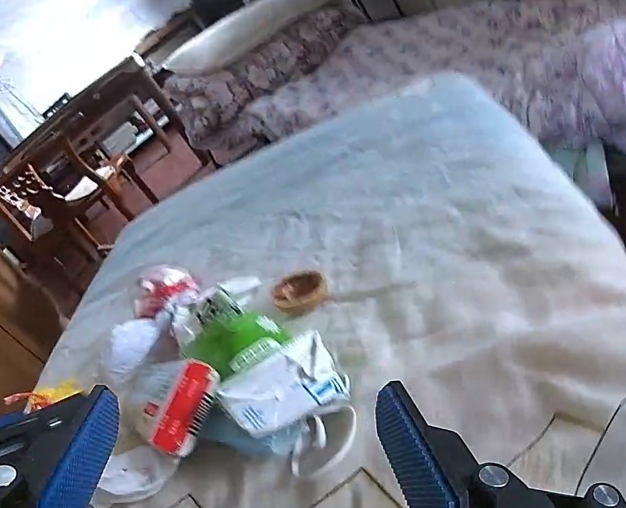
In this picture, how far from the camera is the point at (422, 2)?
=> Its depth is about 1.504 metres.
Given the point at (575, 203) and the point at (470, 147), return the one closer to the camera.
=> Closer: the point at (575, 203)
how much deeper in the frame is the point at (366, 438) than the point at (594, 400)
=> Roughly 0.039 metres farther from the camera.
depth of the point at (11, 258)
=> It's roughly 1.450 metres from the lens.
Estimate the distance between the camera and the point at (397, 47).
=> Looks like 1.234 metres.
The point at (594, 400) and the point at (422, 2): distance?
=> Roughly 1.798 metres in a straight line.
